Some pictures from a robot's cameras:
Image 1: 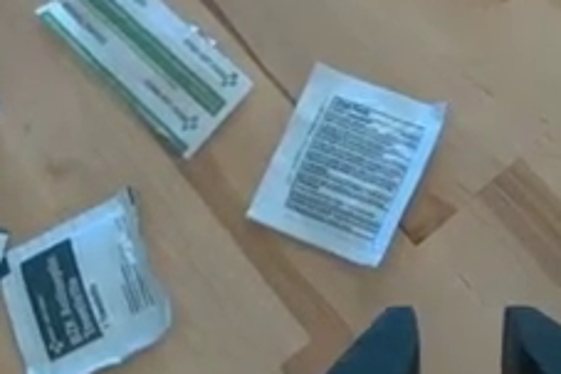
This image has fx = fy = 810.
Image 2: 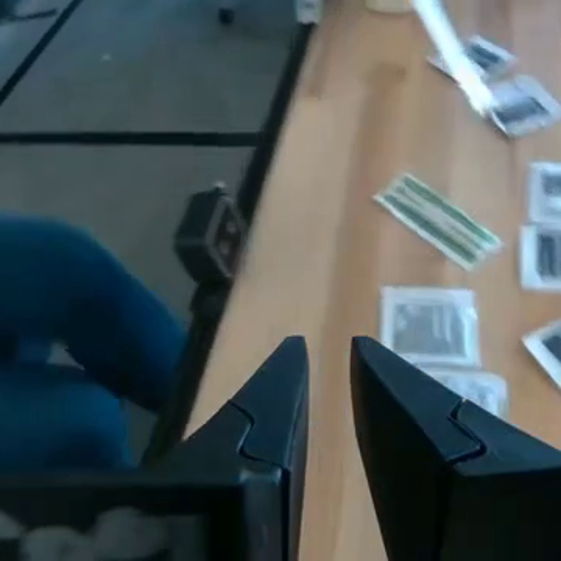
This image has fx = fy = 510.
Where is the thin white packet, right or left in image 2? right
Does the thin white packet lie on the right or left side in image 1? left
